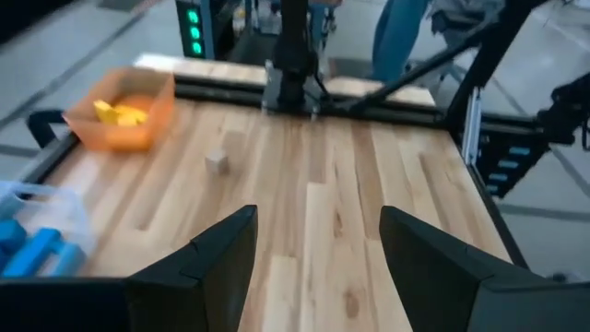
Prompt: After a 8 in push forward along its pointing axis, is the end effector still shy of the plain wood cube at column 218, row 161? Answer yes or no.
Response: Yes.

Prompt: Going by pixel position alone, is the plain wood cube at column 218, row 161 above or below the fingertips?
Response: Above.

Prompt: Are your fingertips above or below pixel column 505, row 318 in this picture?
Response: Above.

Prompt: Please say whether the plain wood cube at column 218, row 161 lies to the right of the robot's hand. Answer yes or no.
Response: No.

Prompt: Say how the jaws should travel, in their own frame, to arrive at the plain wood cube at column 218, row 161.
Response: 5.6 in left / 4.0 in down / 14.6 in forward.

